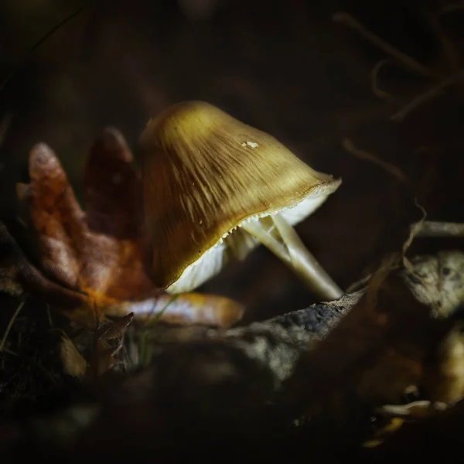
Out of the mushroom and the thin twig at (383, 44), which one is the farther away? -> The thin twig.
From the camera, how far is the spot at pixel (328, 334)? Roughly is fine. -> 118 mm.
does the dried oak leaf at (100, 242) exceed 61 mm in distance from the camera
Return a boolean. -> True
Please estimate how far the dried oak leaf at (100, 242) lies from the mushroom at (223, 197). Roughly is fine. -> 34 mm.
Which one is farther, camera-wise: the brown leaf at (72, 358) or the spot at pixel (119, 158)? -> The spot at pixel (119, 158).
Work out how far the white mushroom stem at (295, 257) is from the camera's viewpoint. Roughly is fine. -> 131 mm.
